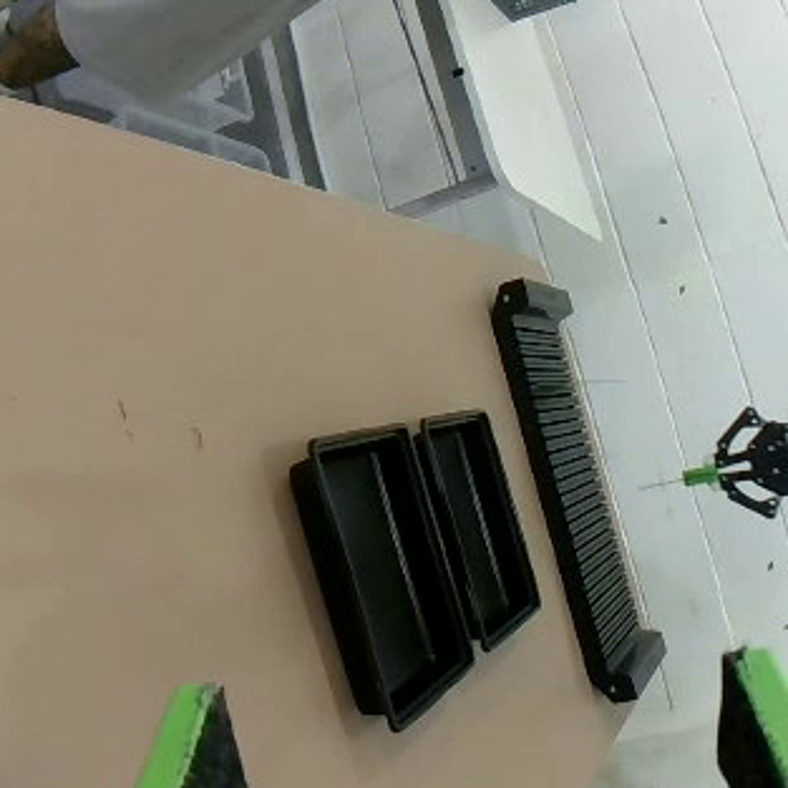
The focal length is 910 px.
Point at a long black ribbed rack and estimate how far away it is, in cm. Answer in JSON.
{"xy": [620, 650], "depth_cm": 100.9}
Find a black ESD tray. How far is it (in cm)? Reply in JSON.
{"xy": [358, 487], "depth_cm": 63.6}
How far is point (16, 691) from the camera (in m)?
0.327
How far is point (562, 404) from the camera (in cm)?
107.0
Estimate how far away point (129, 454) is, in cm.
43.4
